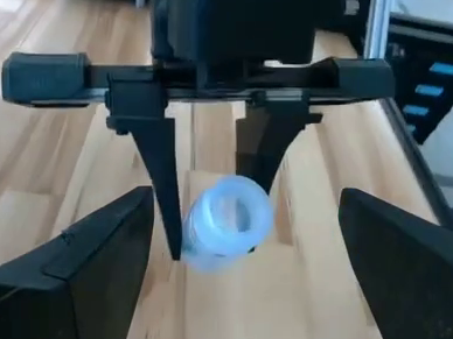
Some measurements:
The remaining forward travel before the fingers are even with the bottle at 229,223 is 3 centimeters.
